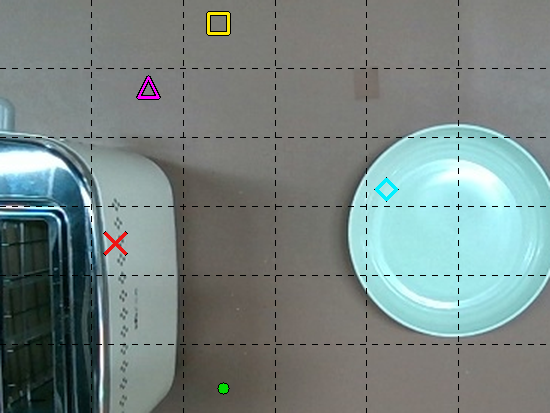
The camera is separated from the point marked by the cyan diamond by 54.1cm.
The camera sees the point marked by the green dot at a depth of 58.0cm.
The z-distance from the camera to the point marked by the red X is 42.8cm.
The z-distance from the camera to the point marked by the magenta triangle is 58.2cm.
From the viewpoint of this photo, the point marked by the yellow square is 57.2cm away.
